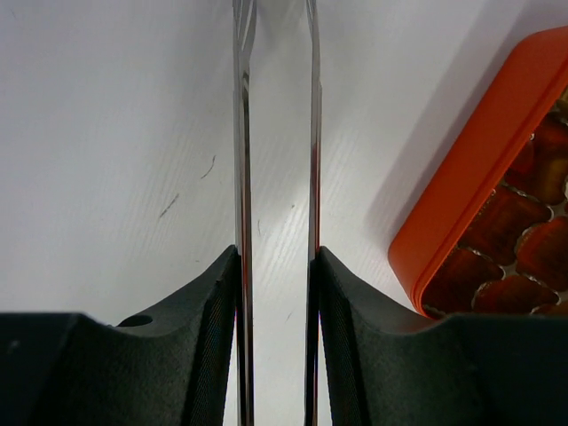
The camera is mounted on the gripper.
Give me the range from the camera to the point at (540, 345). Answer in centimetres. About 3 cm.
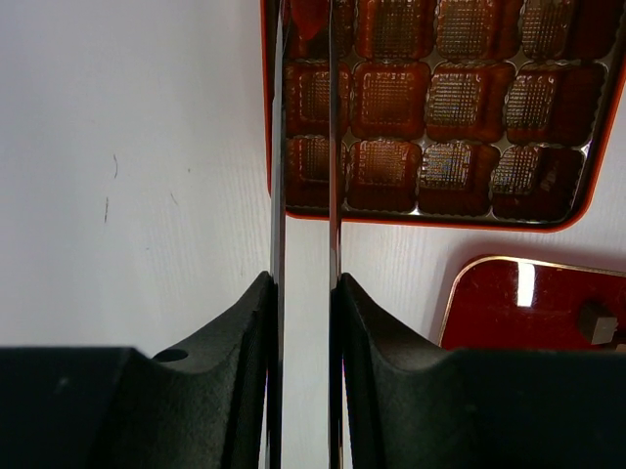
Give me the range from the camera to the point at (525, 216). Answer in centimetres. About 22 cm.
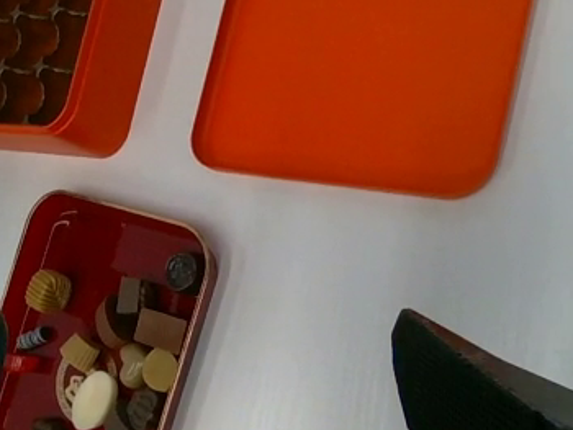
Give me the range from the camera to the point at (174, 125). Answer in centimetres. About 43 cm.
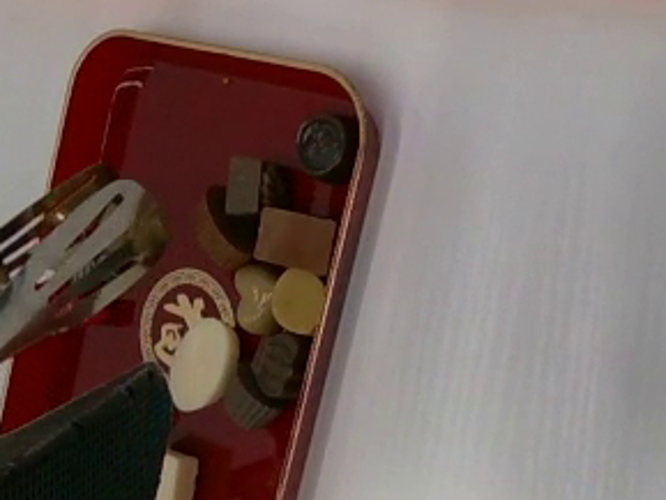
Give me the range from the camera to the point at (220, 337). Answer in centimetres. About 37 cm.
